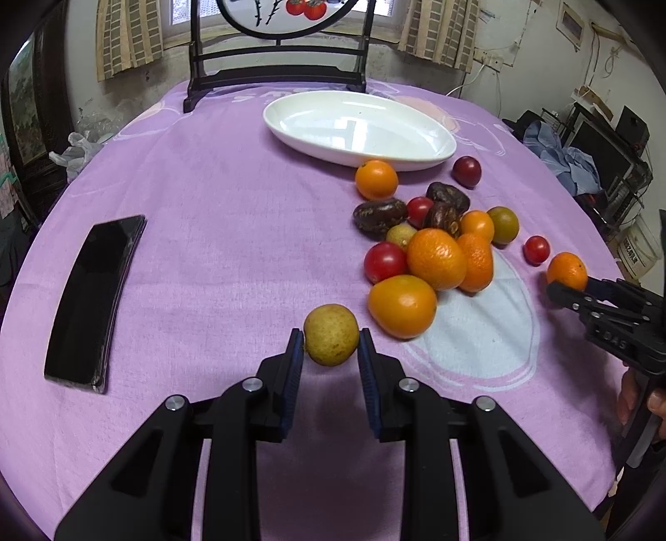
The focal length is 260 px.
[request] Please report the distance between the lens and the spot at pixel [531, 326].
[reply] 0.167 m
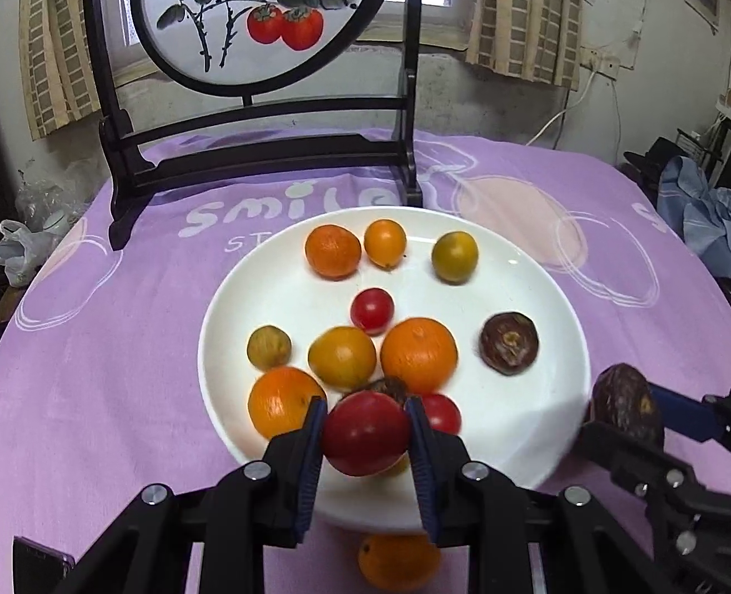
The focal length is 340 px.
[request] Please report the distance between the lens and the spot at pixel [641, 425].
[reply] 0.099 m
